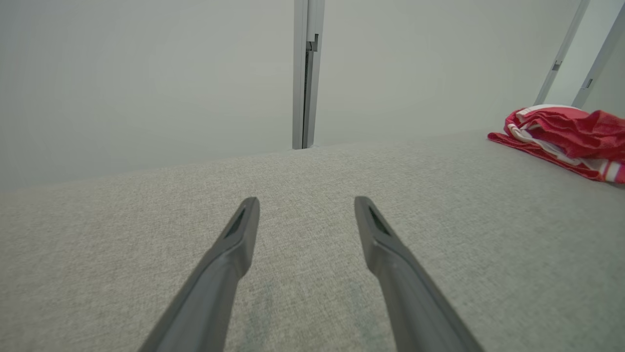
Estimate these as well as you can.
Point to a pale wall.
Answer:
<146, 73>
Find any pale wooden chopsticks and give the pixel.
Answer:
Pale wooden chopsticks not found
